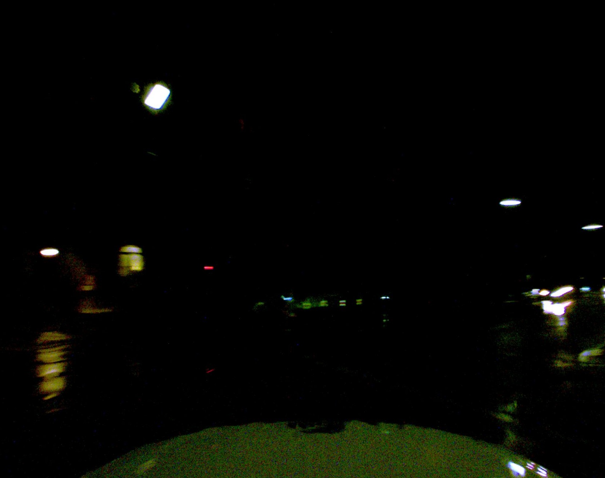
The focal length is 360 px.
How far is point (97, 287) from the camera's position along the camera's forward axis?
22309 millimetres

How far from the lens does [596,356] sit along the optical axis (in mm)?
7203

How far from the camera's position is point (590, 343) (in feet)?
28.7

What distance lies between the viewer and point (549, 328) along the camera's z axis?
11406 millimetres

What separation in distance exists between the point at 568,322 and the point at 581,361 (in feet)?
25.0

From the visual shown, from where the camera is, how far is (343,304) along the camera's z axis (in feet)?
75.7

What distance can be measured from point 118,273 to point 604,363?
960 inches

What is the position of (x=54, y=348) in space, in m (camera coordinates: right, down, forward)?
(-6.66, 2.96, 9.44)

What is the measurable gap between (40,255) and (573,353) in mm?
28846

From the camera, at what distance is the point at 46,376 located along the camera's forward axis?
20.2 ft

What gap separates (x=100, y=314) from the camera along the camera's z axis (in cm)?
2164

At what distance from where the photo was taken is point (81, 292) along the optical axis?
22.5 metres

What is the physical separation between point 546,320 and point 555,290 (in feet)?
82.2

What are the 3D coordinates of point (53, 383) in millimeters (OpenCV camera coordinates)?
(-4174, 2406, 5822)

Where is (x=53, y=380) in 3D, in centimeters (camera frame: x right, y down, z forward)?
(-420, 237, 586)

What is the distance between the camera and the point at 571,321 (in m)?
13.5
